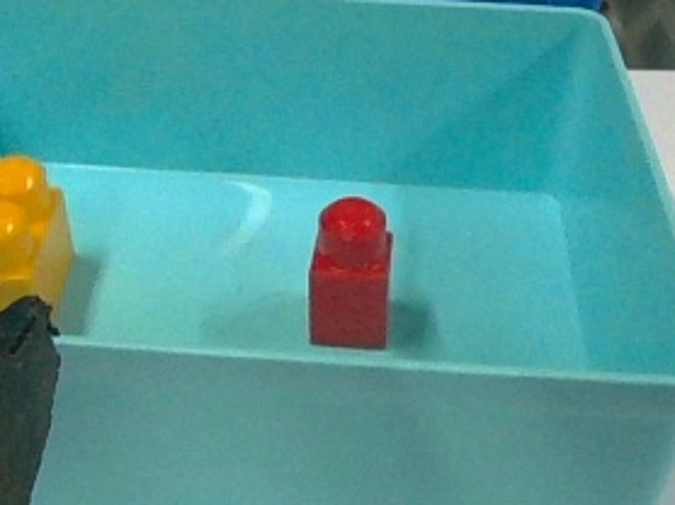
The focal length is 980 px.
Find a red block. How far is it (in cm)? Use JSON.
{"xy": [350, 273], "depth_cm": 36.3}
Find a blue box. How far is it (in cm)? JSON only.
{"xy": [312, 445], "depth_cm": 26.0}
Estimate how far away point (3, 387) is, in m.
0.085
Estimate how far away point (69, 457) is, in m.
0.272
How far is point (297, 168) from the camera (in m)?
0.485
